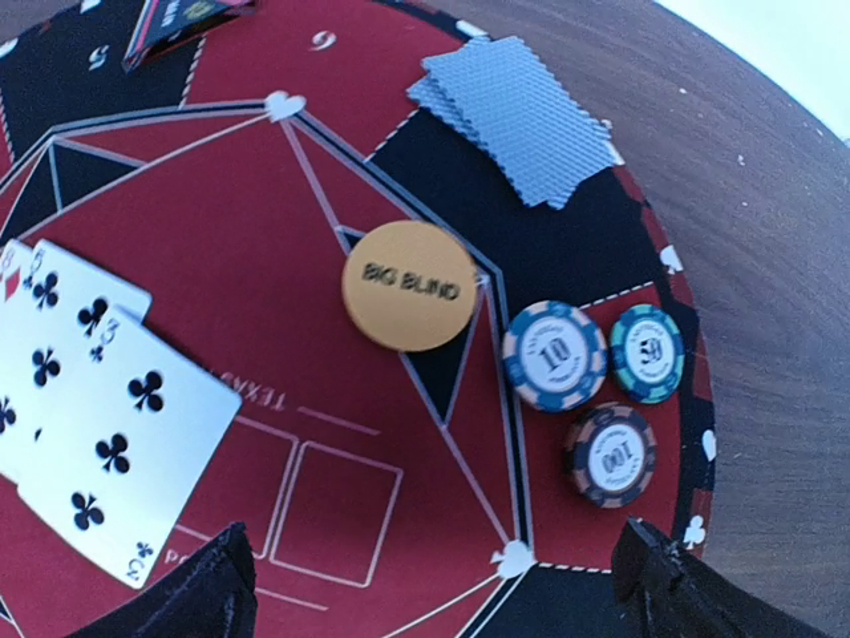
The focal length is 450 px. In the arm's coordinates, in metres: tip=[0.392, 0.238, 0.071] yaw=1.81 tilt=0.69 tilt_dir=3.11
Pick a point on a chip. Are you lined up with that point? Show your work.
Chip: at (553, 346)
Where the gripper would land, going straight down: (403, 512)
Gap right in the image ~ 0.054 m
Gap up in the image ~ 0.058 m
Image right, in the arm's axes = (cos(yaw), sin(yaw)) = (cos(1.81), sin(1.81)) = (-0.237, 0.972)
Image up, in the arm's axes = (-sin(yaw), cos(yaw)) = (-0.972, -0.237)
Move = gap right * image right + gap up * image up = 0.054 * (-0.237, 0.972) + 0.058 * (-0.972, -0.237) = (-0.069, 0.039) m
Goal = tip + move = (0.392, 0.238) + (-0.069, 0.039) = (0.323, 0.277) m
Length of the move = sqrt((-0.069)**2 + 0.039**2) = 0.079 m
Lined up (within 0.02 m)? 0.079 >= 0.02, so no
